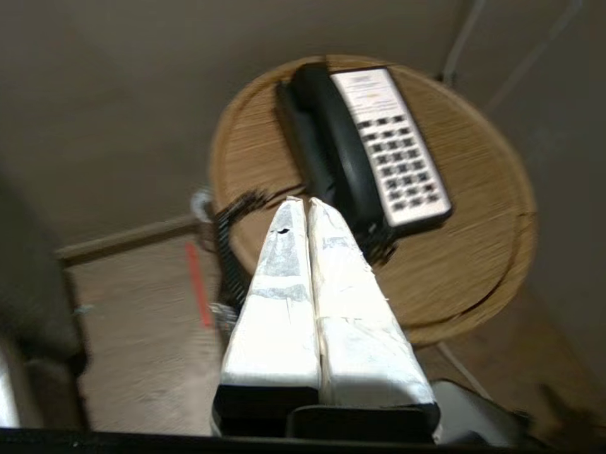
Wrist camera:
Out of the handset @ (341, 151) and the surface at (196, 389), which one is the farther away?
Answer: the surface at (196, 389)
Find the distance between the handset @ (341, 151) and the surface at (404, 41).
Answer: about 452 millimeters
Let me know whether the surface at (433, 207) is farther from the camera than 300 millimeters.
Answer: yes
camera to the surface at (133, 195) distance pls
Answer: about 846 millimeters
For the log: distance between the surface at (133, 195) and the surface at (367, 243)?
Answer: about 608 millimeters
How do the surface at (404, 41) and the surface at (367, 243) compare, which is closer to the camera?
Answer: the surface at (367, 243)
